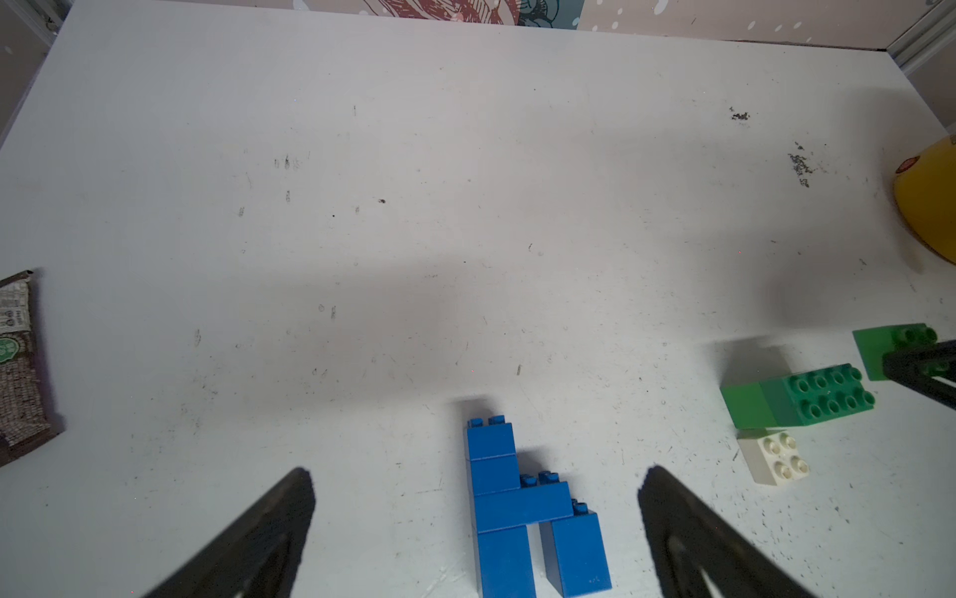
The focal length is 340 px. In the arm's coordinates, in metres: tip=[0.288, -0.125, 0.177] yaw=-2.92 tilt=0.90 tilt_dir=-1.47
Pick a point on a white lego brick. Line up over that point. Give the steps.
White lego brick: at (778, 466)
Going straight down, the gripper lands at: (443, 465)
Error right in the image ≈ 0.254 m
Error up in the image ≈ -0.003 m
Image right, in the arm's axes = (cos(yaw), sin(yaw)) = (cos(-2.92), sin(-2.92)) = (-0.976, -0.220)
Image up, in the arm's axes = (-sin(yaw), cos(yaw)) = (0.220, -0.976)
Move = error right * image right + error up * image up = 0.254 * (-0.976, -0.220) + (-0.003) * (0.220, -0.976) = (-0.249, -0.053) m
Goal = tip + move = (0.288, -0.125) + (-0.249, -0.053) = (0.039, -0.178) m
Length of the move = sqrt((-0.249)^2 + (-0.053)^2) = 0.255 m
Lined up already (within 0.02 m)? 0.255 >= 0.02, so no
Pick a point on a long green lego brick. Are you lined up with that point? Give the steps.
Long green lego brick: at (821, 395)
Going straight down, the gripper lands at: (443, 465)
Error right in the image ≈ 0.265 m
Error up in the image ≈ 0.041 m
Image right, in the arm's axes = (cos(yaw), sin(yaw)) = (cos(-2.92), sin(-2.92)) = (-0.976, -0.220)
Image up, in the arm's axes = (-sin(yaw), cos(yaw)) = (0.220, -0.976)
Move = error right * image right + error up * image up = 0.265 * (-0.976, -0.220) + 0.041 * (0.220, -0.976) = (-0.250, -0.098) m
Goal = tip + move = (0.288, -0.125) + (-0.250, -0.098) = (0.038, -0.223) m
Length of the move = sqrt((-0.250)^2 + (-0.098)^2) = 0.269 m
Lined up (within 0.02 m)? 0.269 >= 0.02, so no
